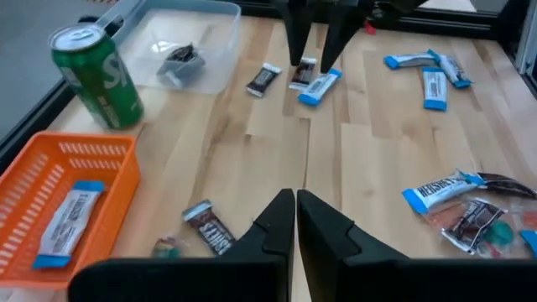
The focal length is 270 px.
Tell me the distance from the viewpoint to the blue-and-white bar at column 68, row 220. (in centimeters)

27.7 centimeters

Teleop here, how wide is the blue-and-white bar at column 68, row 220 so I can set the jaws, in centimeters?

3.4 centimeters

